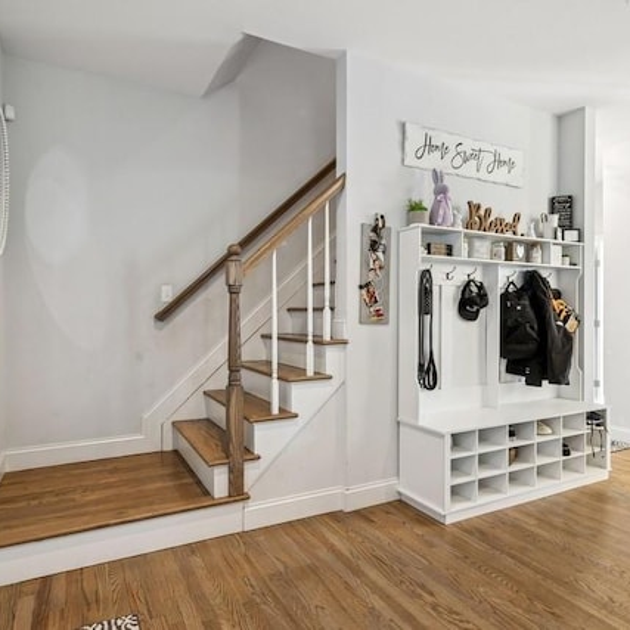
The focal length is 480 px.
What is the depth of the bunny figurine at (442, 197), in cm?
299.4
